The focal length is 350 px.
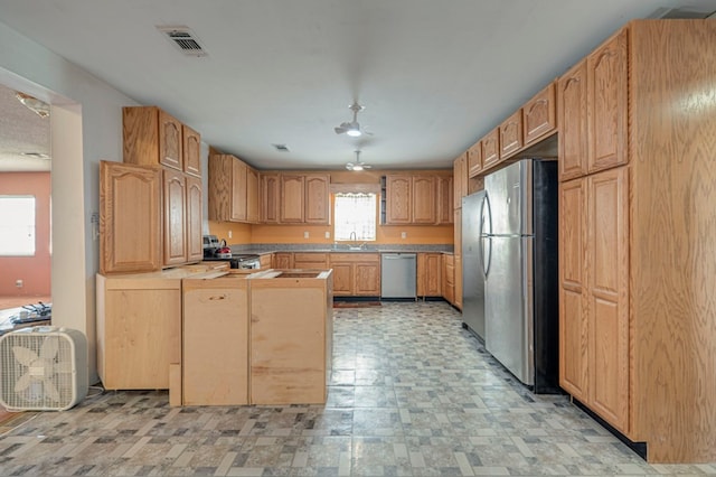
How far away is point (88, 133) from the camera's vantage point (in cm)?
269

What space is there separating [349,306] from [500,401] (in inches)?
136

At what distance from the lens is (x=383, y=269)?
6082 millimetres

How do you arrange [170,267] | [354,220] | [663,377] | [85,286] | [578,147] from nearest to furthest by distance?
1. [663,377]
2. [578,147]
3. [85,286]
4. [170,267]
5. [354,220]

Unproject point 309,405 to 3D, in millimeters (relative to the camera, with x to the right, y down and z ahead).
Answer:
(-326, 1120, 2375)

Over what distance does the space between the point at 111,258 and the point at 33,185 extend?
5.78 metres

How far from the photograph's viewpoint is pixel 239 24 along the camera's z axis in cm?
205

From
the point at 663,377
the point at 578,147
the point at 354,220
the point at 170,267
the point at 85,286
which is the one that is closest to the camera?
the point at 663,377

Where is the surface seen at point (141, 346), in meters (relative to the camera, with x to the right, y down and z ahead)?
(-1.55, 0.78, 2.55)

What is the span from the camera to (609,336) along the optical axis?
1.98m

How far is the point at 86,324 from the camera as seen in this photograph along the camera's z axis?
2.66m

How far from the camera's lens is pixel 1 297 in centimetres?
640

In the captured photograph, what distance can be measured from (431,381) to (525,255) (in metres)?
1.21

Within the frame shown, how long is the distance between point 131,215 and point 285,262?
336cm

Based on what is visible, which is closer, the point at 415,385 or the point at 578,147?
the point at 578,147

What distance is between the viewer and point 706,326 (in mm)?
1789

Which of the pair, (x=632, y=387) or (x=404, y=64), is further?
(x=404, y=64)

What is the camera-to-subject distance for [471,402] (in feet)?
7.99

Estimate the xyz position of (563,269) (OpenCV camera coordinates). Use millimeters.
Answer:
(1416, 212, 2447)

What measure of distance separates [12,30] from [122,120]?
991 mm

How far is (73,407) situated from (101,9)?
2459 millimetres

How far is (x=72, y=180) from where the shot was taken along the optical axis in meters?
2.63

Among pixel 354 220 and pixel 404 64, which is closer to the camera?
pixel 404 64
